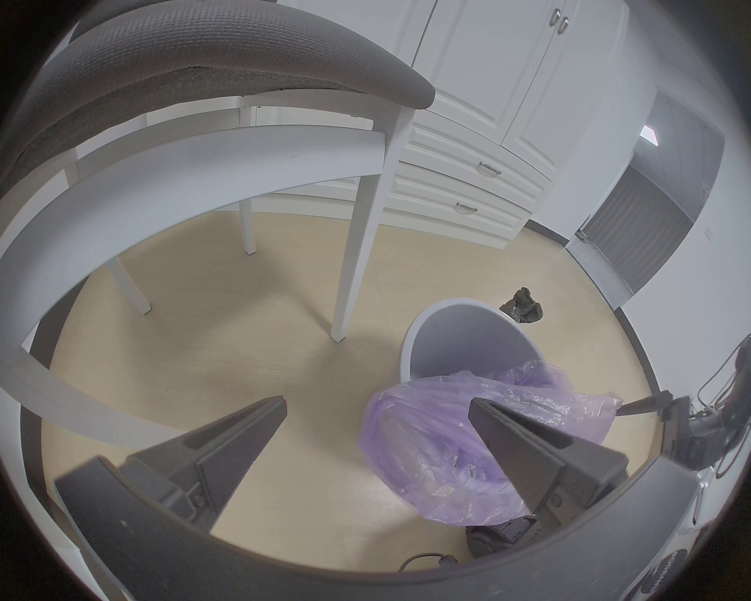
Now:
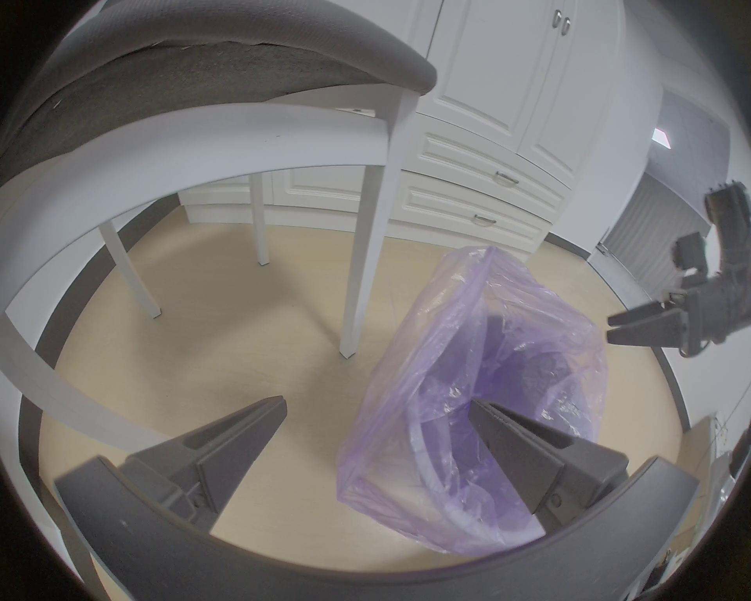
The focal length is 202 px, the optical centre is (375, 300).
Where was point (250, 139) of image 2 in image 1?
[269, 162]
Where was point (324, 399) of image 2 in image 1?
[319, 381]
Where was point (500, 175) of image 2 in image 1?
[483, 165]
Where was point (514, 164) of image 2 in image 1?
[497, 155]
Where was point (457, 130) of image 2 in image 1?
[443, 120]
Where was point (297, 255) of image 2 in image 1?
[283, 243]
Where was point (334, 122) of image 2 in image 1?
[340, 141]
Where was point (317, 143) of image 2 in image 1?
[325, 161]
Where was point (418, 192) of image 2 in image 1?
[403, 180]
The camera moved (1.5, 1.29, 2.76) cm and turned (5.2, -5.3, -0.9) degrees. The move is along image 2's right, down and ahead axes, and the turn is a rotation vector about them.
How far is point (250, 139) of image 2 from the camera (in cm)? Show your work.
Same point in image 1: (269, 162)
Lens distortion: too large to triangulate
Depth ≈ 7.5 cm
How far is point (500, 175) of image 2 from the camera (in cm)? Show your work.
Same point in image 1: (483, 165)
Lens distortion: too large to triangulate
Depth ≈ 57.6 cm
